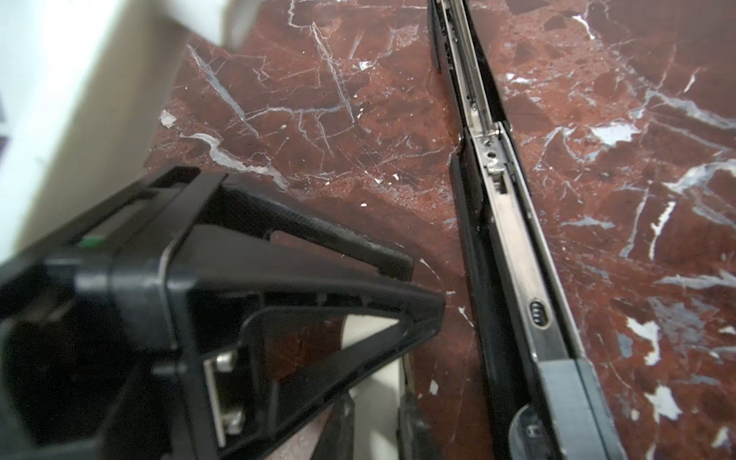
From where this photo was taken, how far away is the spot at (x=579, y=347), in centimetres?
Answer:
9.3 centimetres
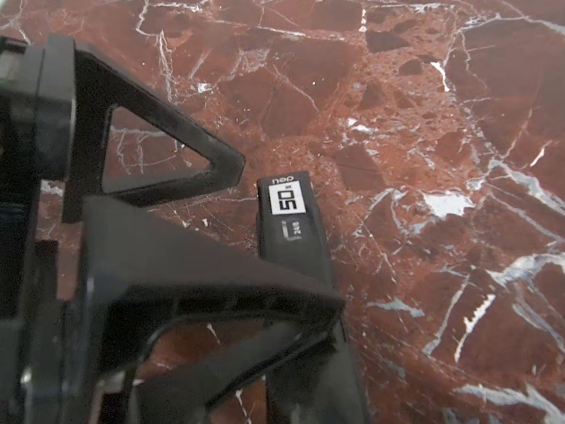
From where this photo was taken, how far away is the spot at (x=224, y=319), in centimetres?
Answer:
8.5 centimetres
